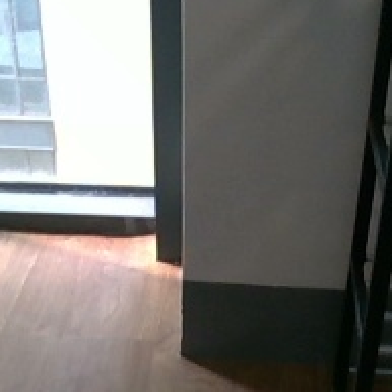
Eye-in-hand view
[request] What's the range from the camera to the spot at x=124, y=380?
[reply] 92.2 cm
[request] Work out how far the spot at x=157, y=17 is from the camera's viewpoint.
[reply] 99.6 cm
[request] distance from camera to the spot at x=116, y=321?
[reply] 102.8 cm
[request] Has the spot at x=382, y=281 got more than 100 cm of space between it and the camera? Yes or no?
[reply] No
